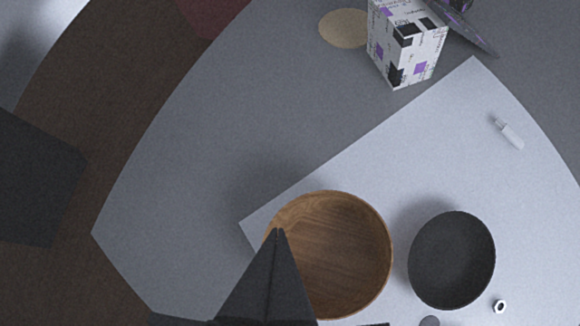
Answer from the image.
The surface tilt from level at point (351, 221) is 0°.
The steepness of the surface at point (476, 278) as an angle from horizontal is 48°.
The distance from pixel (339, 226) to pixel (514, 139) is 0.264 metres.
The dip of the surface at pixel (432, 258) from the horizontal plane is 0°.
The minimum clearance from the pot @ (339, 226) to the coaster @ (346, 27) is 0.235 metres.
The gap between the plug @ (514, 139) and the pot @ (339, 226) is 0.220 metres.
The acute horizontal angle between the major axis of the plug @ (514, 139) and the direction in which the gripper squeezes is 49°.
